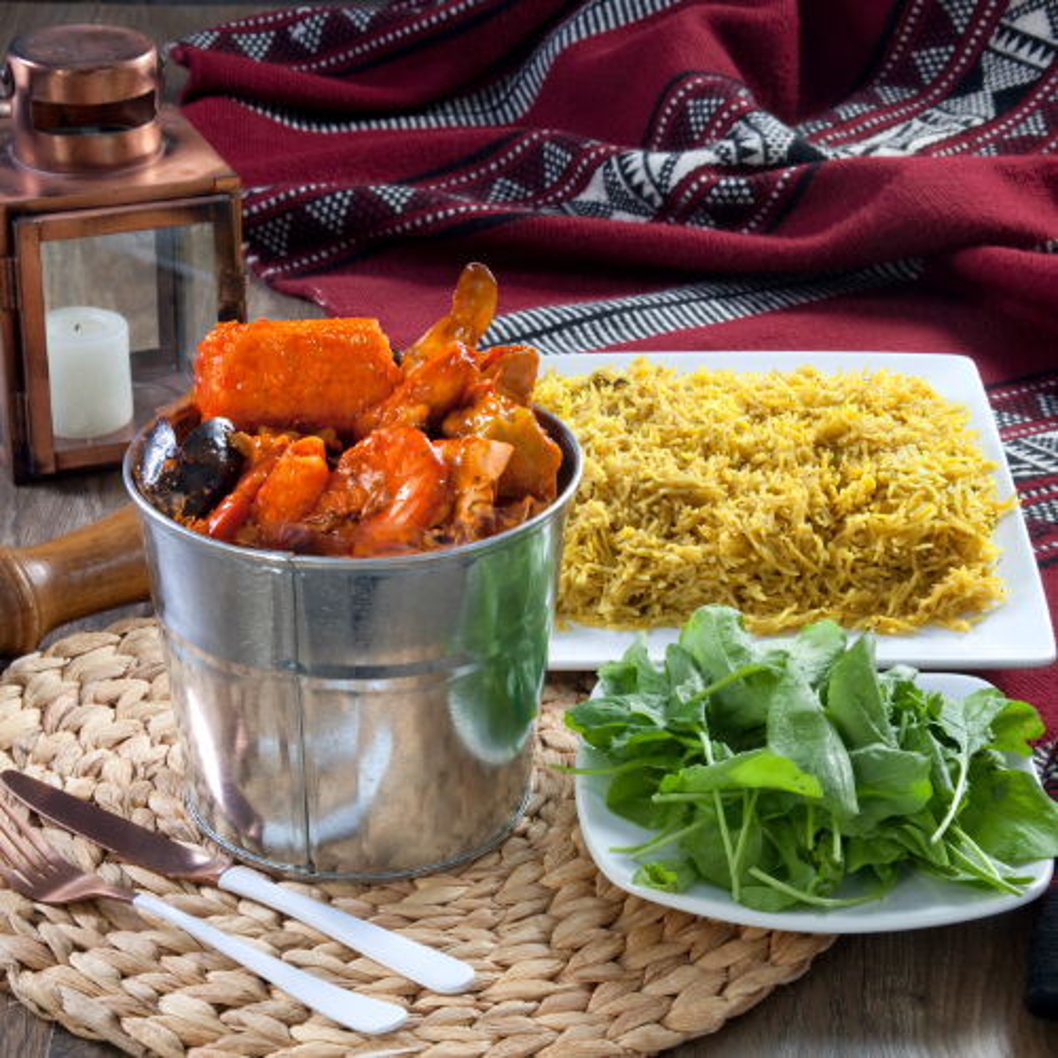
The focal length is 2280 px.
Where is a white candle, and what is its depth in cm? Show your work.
Pixel: (87, 373)
Endpoints: (85, 305), (92, 436)
Size in the image = √((92 - 85)² + (436 - 305)²) = 131 px
Actual size ≈ 6.9 cm
Depth = focal length × actual size / size in the image = 2280 × 6.9 / 131 = 120.1 cm
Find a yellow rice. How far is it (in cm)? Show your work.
Pixel: (773, 500)
Endpoints: (582, 483), (1010, 508)
Size in the image = √((1010 - 582)² + (508 - 483)²) = 429 px
Actual size ≈ 20.7 cm
Depth = focal length × actual size / size in the image = 2280 × 20.7 / 429 = 110.0 cm
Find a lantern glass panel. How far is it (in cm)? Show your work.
Pixel: (123, 326)
Endpoints: (68, 449), (168, 227)
Size in the image = √((168 - 68)² + (449 - 227)²) = 243 px
Actual size ≈ 12.9 cm
Depth = focal length × actual size / size in the image = 2280 × 12.9 / 243 = 121.0 cm
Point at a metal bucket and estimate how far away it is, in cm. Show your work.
Pixel: (358, 692)
Endpoints: (176, 718), (544, 663)
Size in the image = √((544 - 176)² + (718 - 663)²) = 372 px
Actual size ≈ 14.4 cm
Depth = focal length × actual size / size in the image = 2280 × 14.4 / 372 = 88.3 cm
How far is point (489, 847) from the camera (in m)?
0.943
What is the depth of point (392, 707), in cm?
87.7
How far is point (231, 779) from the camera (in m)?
0.912
